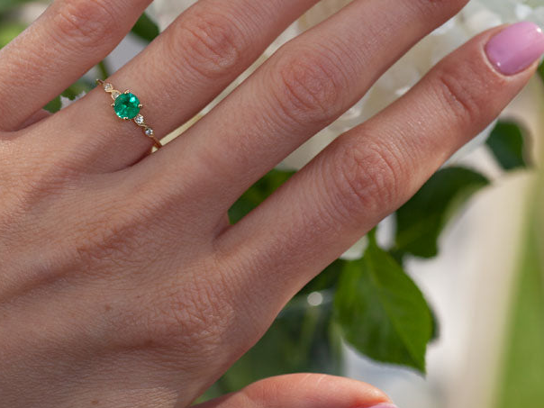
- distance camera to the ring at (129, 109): 0.254 m.
